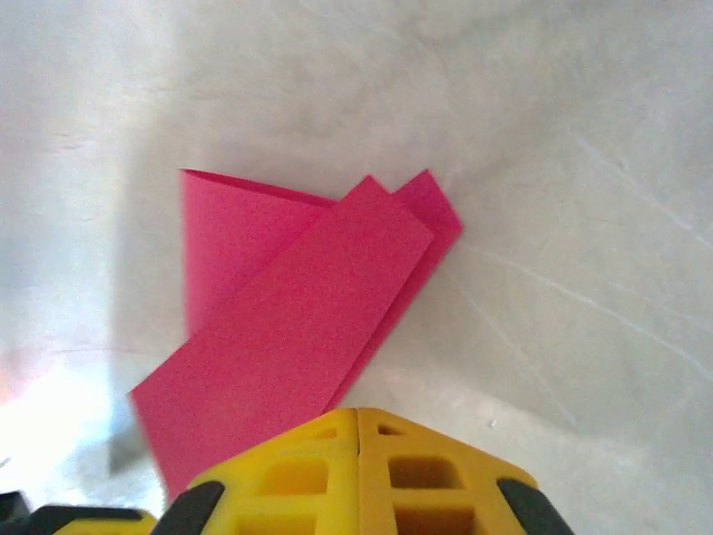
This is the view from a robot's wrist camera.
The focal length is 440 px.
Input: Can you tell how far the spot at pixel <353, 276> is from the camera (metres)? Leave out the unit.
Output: 0.108
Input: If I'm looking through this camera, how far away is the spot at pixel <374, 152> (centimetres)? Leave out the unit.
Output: 10.1
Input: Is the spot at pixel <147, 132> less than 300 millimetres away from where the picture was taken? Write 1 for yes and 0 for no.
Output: 1
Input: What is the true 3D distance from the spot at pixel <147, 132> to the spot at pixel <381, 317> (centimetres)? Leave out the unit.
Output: 9.6
